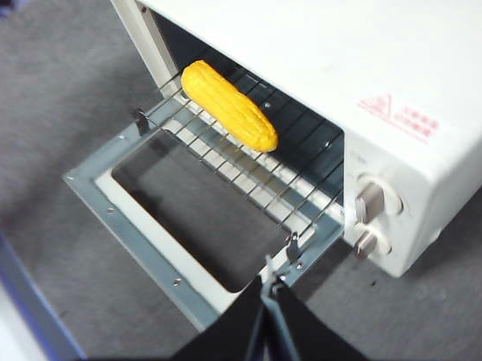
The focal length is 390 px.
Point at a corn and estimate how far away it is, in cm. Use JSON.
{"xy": [229, 106], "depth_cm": 36.9}
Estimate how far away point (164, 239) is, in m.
0.45
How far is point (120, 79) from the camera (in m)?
0.60
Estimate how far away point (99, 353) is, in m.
0.41
